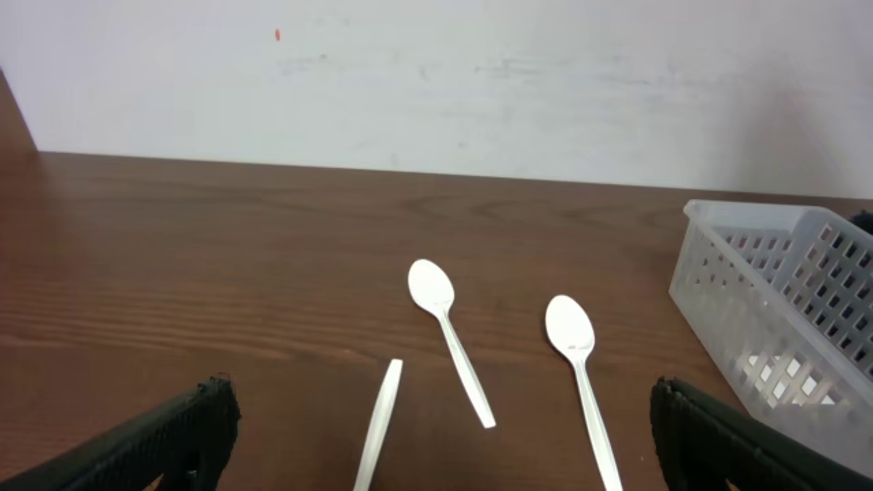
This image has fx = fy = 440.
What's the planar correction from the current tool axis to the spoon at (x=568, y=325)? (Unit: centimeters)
Move 10.3 centimeters right and 14.1 centimeters down.
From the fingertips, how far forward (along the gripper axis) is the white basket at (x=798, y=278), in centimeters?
Approximately 26.5 centimeters.
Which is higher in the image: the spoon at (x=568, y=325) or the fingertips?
The spoon at (x=568, y=325) is higher in the image.
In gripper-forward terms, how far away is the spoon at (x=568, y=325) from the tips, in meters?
Roughly 0.220 meters.
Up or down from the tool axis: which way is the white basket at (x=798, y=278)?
Shift down.
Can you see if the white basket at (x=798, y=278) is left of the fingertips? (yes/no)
No.
